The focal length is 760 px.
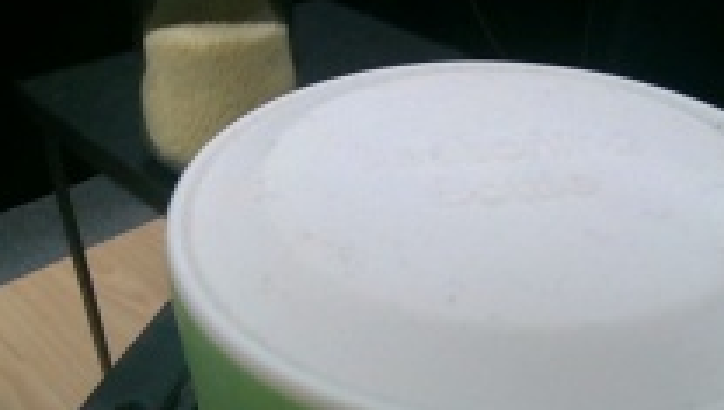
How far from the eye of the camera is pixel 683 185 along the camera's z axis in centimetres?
6.9

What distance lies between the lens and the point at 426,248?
0.207 feet

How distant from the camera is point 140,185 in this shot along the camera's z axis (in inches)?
11.75

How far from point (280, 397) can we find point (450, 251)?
0.063 ft

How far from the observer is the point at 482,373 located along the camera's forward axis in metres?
0.052

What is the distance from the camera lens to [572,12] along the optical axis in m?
1.559

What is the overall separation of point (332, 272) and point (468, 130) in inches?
0.98

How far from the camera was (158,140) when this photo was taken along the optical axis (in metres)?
0.281

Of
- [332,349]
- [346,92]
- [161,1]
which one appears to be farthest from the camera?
[161,1]

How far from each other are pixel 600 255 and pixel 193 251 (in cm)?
3.4

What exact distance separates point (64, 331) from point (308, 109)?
1.596 ft

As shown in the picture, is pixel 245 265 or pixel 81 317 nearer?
pixel 245 265

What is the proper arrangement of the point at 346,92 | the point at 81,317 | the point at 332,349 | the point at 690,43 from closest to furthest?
the point at 332,349 → the point at 346,92 → the point at 81,317 → the point at 690,43

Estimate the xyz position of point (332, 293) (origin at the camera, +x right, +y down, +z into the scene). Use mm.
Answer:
(-2, 7, 59)

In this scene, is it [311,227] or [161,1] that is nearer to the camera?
[311,227]

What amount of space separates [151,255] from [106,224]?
92.9cm

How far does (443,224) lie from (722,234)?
0.024m

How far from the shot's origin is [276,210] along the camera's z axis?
68 millimetres

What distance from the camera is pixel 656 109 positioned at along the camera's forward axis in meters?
0.081

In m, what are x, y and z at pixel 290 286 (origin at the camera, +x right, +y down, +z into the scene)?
(-0.006, 0.007, 0.060)

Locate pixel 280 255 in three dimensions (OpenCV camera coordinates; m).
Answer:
(-0.007, 0.004, 0.063)

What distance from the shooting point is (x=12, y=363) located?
0.490 meters

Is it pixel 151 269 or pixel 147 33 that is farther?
pixel 151 269
